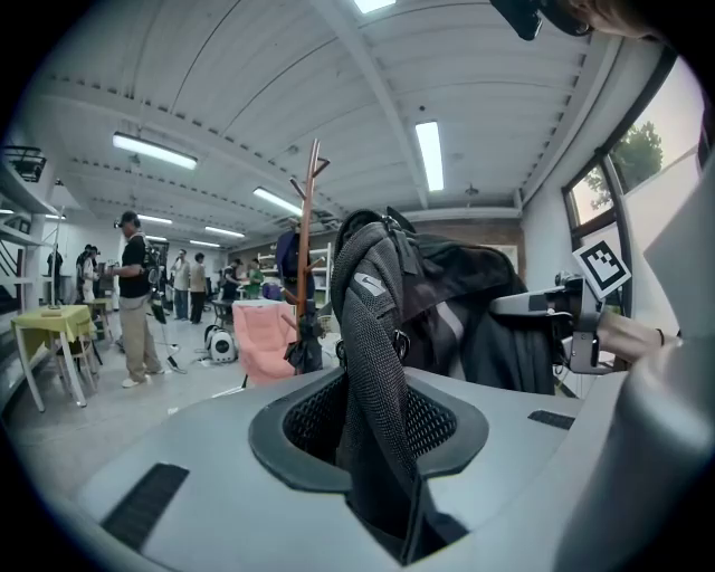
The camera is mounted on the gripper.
- Kindly provide the distance between pixel (454,187) and the peg at (325,165). A rough figure will do.
- 3.0 meters or so.
- Distance of the peg at (325,165) from the lens? A rough figure will do.
- 0.6 meters, roughly.
- What depth does the camera see pixel (451,184) at? A rough figure will do.
- The depth is 2.5 meters.
